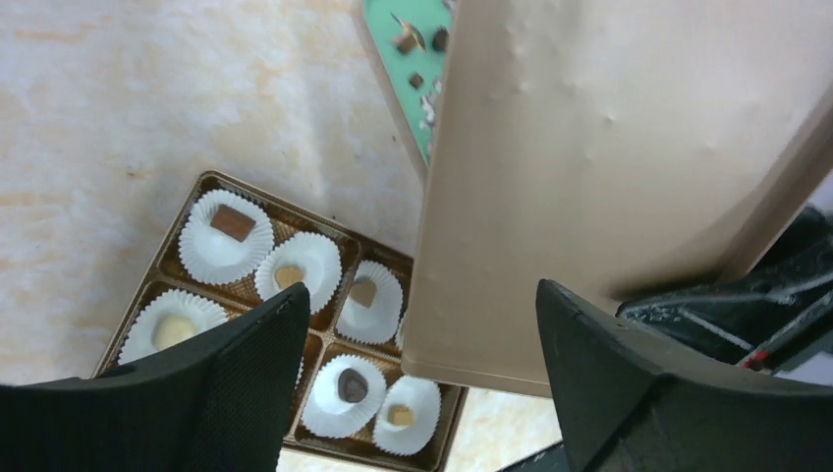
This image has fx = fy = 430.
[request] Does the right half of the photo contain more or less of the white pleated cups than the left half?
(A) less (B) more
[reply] A
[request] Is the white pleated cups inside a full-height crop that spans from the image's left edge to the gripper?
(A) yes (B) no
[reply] A
